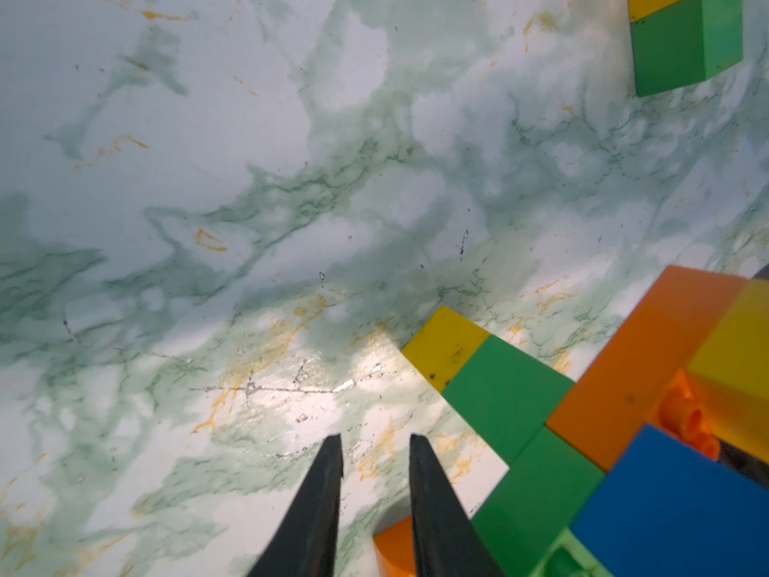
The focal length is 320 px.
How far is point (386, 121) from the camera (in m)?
0.143
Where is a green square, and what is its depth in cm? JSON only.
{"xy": [505, 391], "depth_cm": 11.0}
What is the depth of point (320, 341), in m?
0.150
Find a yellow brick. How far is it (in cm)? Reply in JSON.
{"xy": [448, 341], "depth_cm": 14.5}
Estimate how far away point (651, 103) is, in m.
0.197
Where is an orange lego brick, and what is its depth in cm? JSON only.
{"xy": [630, 391], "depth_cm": 8.6}
